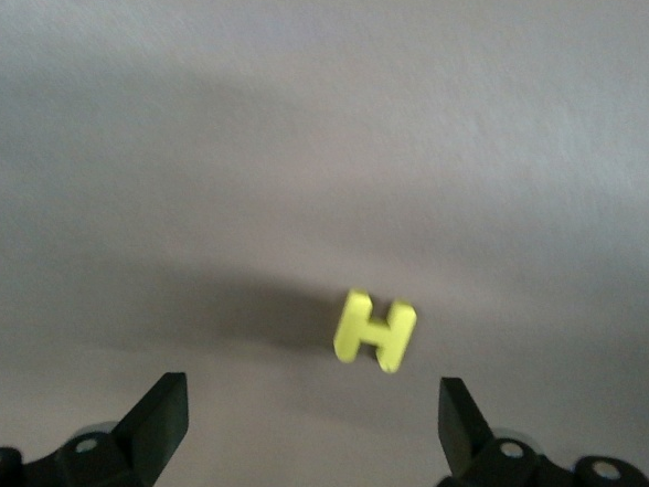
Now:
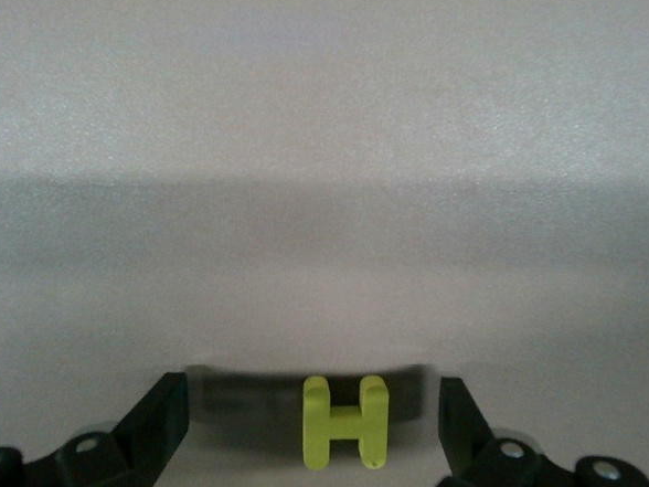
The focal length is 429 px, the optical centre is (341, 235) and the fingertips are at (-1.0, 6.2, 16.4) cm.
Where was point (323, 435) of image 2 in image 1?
[356, 335]
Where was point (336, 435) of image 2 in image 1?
[366, 338]
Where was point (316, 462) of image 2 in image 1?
[345, 354]
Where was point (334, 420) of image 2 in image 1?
[369, 326]
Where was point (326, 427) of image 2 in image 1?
[360, 329]
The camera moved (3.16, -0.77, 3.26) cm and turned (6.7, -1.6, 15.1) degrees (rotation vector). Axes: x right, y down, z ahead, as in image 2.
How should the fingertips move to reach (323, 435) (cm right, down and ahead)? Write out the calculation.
Match in image 1: (356, 335)
Lens distortion: small
Corrected for the turn = (356, 335) rotated by (-6.7, 1.6, -15.1) degrees = (402, 380)
Shift in x = 402 − 323 = 79 px
Pixels from centre = 402 − 341 = 61 px
Depth = (focal length × move right − pixels from centre × move ahead) / shift = (429 × 3.16 − 61 × 3.26) / 79 = (1355.64 − 198.86) / 79 = 1156.78 / 79 = 14.6 cm
Right of the camera = (x − centre x) × depth / focal length = (323 − 341) × 14.6 / 429 = -0.6 cm
Down from the camera = (y − centre y) × depth / focal length = (435 − 235) × 14.6 / 429 = 6.8 cm
Offset = (right, down, depth) − fingertips = (-0.6, 6.8, 14.6) − (-1.0, 6.2, 16.4) = (0.4, 0.6, -1.8) cm
Between the fingers? yes
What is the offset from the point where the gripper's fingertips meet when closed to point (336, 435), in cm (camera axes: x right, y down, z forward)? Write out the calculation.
Match in image 1: (366, 338)
Lens distortion: small
Corrected for the turn = (366, 338) rotated by (-6.7, 1.6, -15.1) degrees = (413, 380)
Shift in x = 413 − 336 = 77 px
Pixels from centre = 413 − 341 = 72 px
Depth = (focal length × move right − pixels from centre × move ahead) / shift = (429 × 3.16 − 72 × 3.26) / 77 = (1355.64 − 234.72) / 77 = 1120.92 / 77 = 14.6 cm
Right of the camera = (x − centre x) × depth / focal length = (336 − 341) × 14.6 / 429 = -0.2 cm
Down from the camera = (y − centre y) × depth / focal length = (435 − 235) × 14.6 / 429 = 6.8 cm
Offset = (right, down, depth) − fingertips = (-0.2, 6.8, 14.6) − (-1.0, 6.2, 16.4) = (0.8, 0.6, -1.8) cm
Between the fingers? yes
